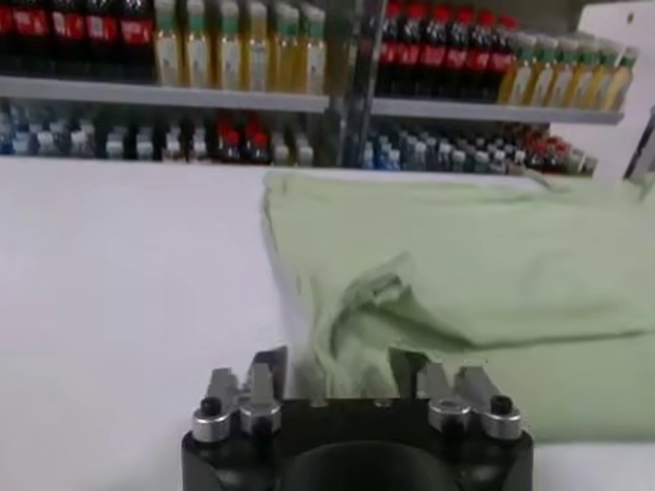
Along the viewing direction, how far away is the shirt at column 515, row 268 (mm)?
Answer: 362 mm.
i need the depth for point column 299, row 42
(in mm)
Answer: 1110 mm.
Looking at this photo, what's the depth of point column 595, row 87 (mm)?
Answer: 1362 mm.
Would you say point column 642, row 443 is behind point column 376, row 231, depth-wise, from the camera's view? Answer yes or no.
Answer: No.
